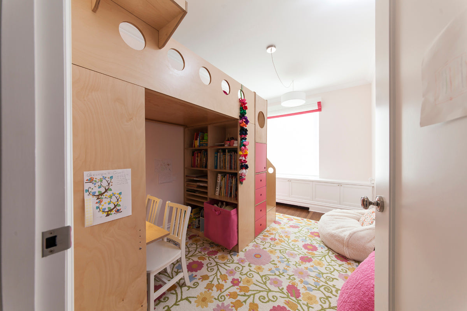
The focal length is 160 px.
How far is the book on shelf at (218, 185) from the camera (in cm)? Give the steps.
Edges: (219, 173), (216, 195)
Physical span ≈ 34.3 cm
Span in pixels = sqrt((219 - 216)^2 + (195 - 173)^2) = 22 px
Depth = focal length * physical span / span in pixels = 160 * 34.3 / 22 = 249.5 cm
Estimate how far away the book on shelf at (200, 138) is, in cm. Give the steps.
Edges: (192, 143), (207, 143)
Physical span ≈ 26.9 cm
Span in pixels = 207 - 192 = 15 px
Depth = focal length * physical span / span in pixels = 160 * 26.9 / 15 = 286.9 cm
